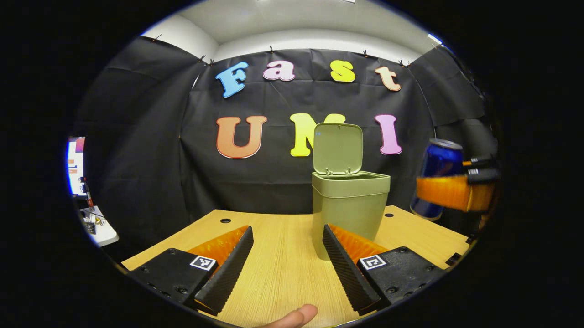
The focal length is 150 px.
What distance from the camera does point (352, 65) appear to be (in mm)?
762

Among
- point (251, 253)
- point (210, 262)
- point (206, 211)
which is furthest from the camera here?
point (206, 211)

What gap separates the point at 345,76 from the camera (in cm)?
77.5

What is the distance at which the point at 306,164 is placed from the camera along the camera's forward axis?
797mm

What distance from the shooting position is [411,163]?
694 millimetres

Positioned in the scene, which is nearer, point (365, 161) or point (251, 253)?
point (251, 253)

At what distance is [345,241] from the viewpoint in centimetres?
10.8

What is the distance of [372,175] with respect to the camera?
1.290ft

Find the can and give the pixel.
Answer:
[437,171]

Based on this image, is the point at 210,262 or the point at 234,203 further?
the point at 234,203

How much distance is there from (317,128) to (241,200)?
0.58 m

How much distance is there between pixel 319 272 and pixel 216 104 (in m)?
1.04

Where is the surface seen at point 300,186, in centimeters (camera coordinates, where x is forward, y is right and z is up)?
(78.8, 6.1, -11.8)

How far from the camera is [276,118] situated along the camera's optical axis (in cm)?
79.5

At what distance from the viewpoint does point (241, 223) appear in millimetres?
575

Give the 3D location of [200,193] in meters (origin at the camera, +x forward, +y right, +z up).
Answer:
(0.729, -0.523, -0.172)

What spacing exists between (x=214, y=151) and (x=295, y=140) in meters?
0.47

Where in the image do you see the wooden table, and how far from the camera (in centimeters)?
(283, 264), 31.5 centimeters

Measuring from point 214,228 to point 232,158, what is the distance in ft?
1.42

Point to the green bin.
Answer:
(349, 205)

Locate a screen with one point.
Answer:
[75,166]
